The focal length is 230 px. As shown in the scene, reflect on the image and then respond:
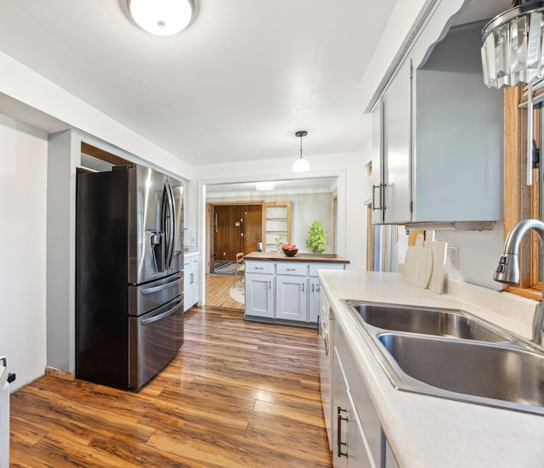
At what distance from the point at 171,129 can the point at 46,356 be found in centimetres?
244

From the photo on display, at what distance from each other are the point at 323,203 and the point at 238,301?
3.51m

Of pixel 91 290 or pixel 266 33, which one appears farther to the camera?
pixel 91 290

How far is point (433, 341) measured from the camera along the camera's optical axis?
78cm

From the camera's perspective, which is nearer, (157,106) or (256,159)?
(157,106)

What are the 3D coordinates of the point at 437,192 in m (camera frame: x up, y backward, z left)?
(0.18, -1.02, -0.72)

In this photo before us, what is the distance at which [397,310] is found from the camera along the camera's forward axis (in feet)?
3.67

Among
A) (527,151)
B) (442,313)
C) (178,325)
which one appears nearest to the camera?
(527,151)

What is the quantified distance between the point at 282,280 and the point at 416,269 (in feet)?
6.02

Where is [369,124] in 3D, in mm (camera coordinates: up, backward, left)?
(1159, -2467, -1028)

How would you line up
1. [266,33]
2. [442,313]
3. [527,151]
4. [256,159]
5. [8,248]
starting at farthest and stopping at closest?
[256,159]
[8,248]
[266,33]
[442,313]
[527,151]

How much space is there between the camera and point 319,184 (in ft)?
19.6

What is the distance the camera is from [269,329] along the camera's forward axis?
3037 millimetres

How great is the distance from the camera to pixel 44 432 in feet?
4.68

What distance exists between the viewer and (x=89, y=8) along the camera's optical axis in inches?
46.7

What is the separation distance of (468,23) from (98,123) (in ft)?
8.88

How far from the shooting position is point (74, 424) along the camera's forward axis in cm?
149

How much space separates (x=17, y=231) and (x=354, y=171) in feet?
11.7

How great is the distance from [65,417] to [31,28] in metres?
2.37

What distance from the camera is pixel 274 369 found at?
212 centimetres

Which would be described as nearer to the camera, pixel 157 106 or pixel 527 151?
pixel 527 151

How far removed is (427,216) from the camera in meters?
1.02

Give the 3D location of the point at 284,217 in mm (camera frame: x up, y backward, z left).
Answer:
(457, -6602, -348)
